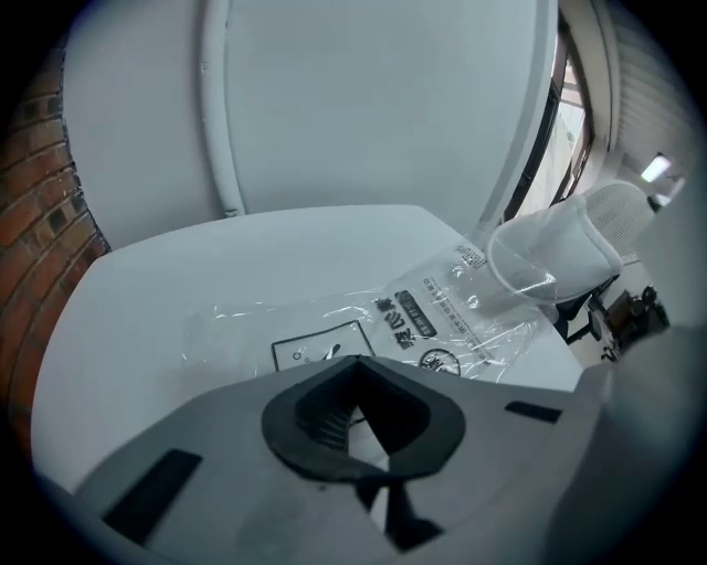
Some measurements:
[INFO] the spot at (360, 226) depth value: 0.28m.
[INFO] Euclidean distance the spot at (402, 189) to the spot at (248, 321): 0.46m.
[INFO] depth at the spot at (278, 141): 0.25m.
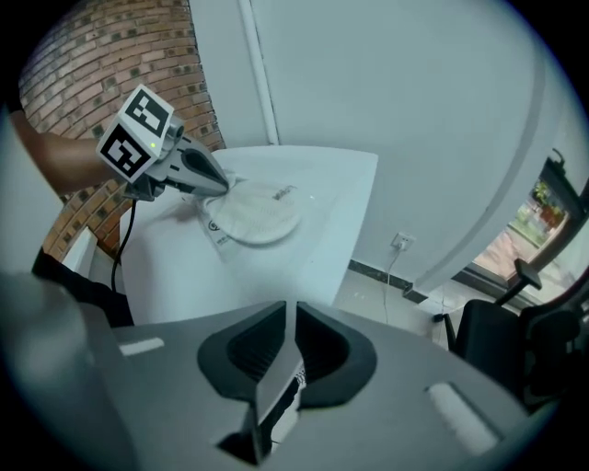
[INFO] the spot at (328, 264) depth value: 0.14m.
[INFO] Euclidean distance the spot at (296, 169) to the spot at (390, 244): 0.58m.
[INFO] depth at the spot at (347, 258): 0.14m.
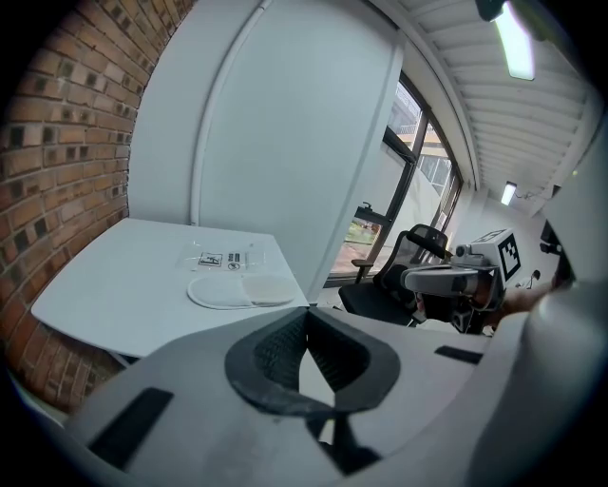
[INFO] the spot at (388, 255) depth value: 1.97m.
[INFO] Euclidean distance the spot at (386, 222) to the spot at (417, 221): 0.95m.
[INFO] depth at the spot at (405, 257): 1.08m.
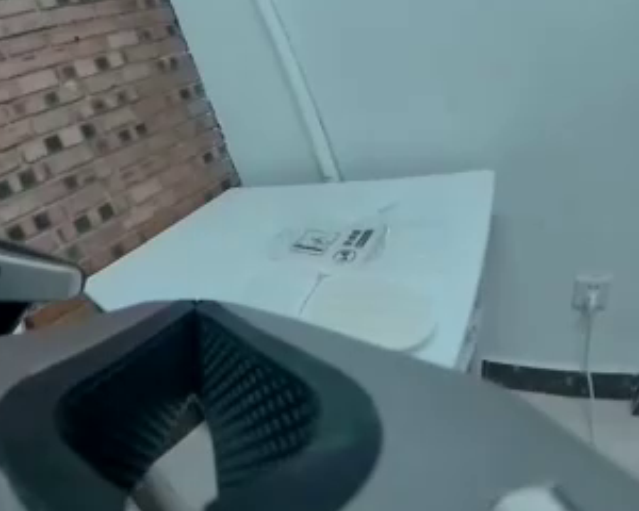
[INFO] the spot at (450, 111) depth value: 0.68m.
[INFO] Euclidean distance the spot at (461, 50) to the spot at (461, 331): 0.54m.
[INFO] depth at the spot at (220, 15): 0.75m.
